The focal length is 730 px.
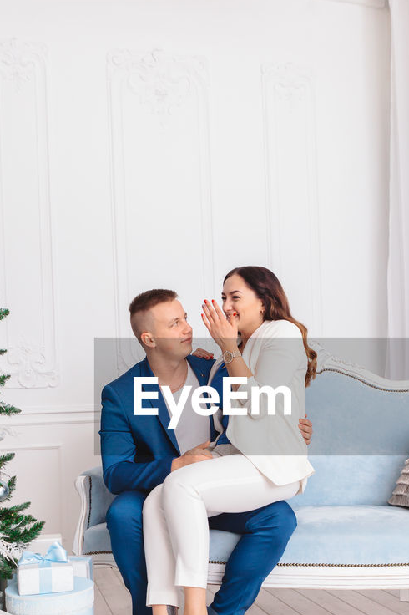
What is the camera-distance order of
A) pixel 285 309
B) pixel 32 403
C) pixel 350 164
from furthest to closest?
pixel 350 164
pixel 32 403
pixel 285 309

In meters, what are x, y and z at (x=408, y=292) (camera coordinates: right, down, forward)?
(1.10, -0.07, 3.98)

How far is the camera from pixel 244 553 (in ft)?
7.09

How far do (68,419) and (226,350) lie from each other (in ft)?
5.20

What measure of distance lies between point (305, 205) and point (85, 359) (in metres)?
1.51

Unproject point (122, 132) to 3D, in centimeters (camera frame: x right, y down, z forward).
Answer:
(-43, -89, 391)

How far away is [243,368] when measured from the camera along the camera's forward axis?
2.29 meters

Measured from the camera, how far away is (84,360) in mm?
3710

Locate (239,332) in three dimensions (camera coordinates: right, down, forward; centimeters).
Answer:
(12, 9, 252)

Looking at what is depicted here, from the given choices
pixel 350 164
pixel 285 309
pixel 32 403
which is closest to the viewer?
pixel 285 309

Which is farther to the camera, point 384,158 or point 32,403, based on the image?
point 384,158

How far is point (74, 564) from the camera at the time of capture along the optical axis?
2138 mm

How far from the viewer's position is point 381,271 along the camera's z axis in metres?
4.27

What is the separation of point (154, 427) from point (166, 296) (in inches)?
17.6

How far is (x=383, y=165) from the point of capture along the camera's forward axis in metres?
4.33

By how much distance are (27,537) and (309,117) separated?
2.91m

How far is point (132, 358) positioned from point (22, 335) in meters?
0.56

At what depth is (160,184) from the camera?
3936mm

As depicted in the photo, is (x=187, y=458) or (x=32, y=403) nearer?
(x=187, y=458)

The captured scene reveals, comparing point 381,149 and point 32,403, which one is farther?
point 381,149

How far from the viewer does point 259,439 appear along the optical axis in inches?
86.1

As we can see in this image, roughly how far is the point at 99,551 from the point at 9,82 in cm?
245

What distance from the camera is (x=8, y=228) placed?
369cm
